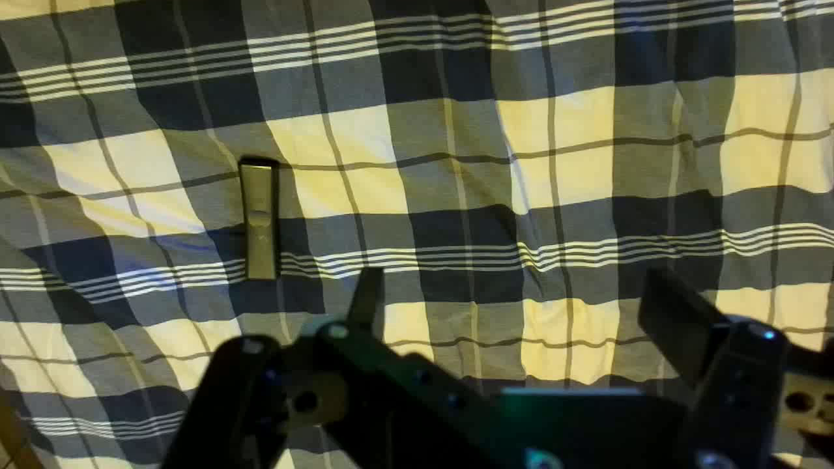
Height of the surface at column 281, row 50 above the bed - 0 millimeters
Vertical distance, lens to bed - 609 millimeters
